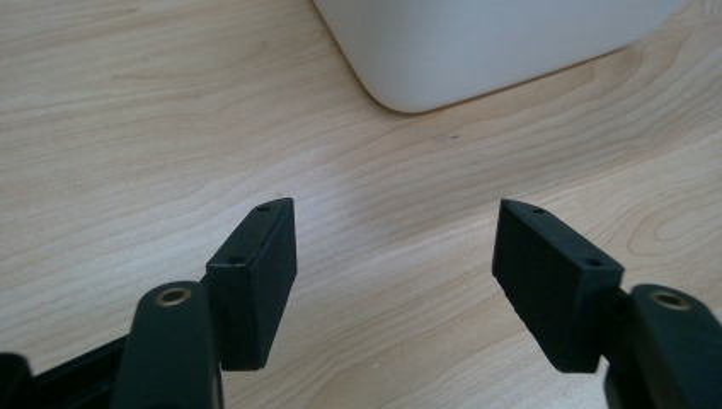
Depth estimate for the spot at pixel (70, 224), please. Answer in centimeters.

19.0

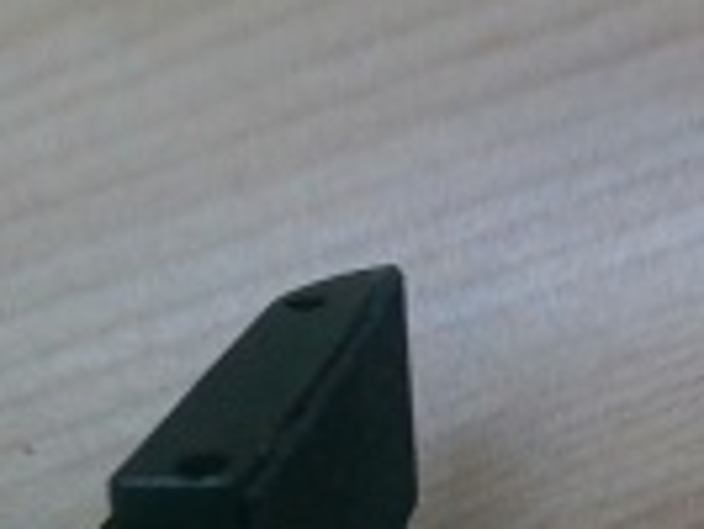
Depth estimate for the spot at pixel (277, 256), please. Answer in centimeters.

12.7

